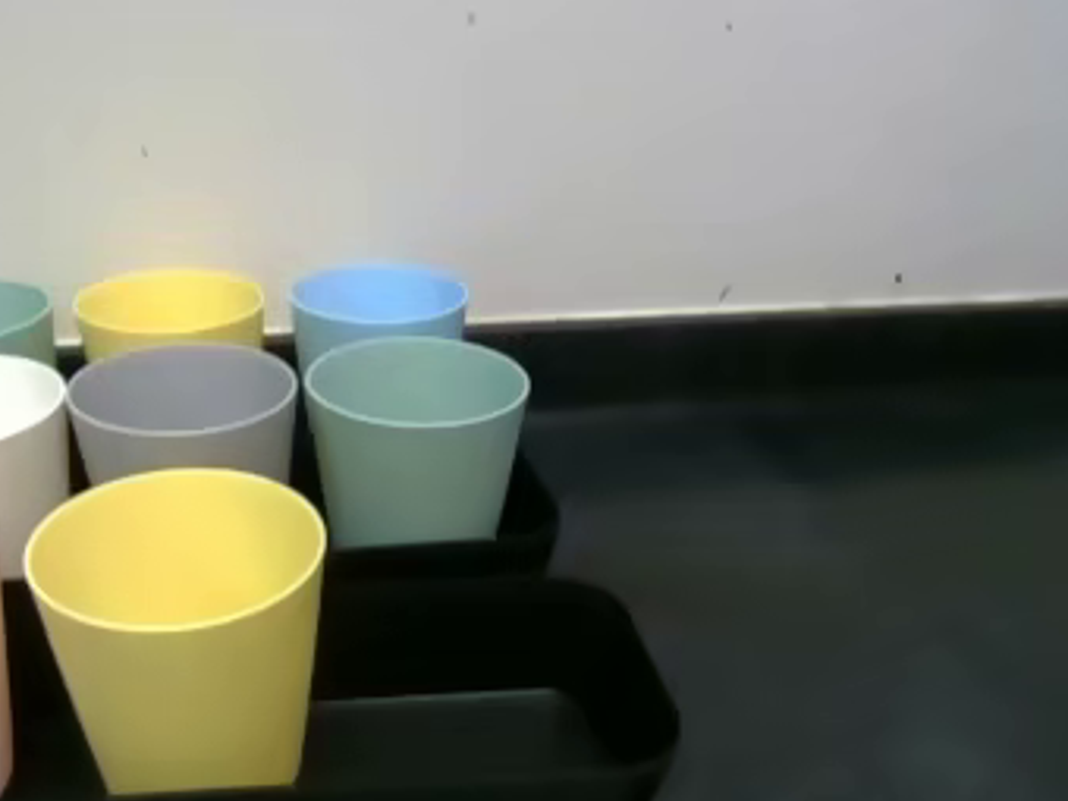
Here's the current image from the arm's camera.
Operator: Where should a text box go to avoid covering the yellow cup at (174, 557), left or right?
Robot: Right.
Operator: For the yellow cup to come early in a sideways sweep across the picture, which side should the sweep start on, right or left?
Robot: Left.
